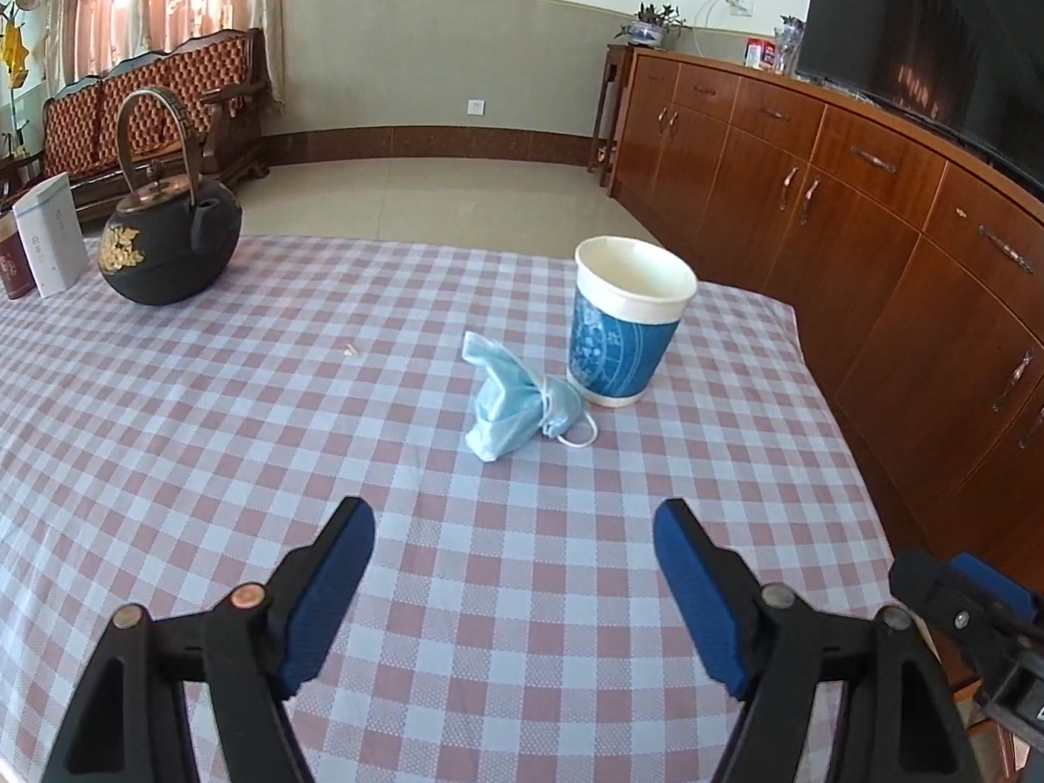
A hand sweeping in sideways from the right side of the frame would come level with which one first, the light-blue face mask or the black iron kettle?
Answer: the light-blue face mask
To crop away whatever lies beyond the light-blue face mask, on the side opposite the black iron kettle, which edge of the image would you trim, right or left?
Answer: right
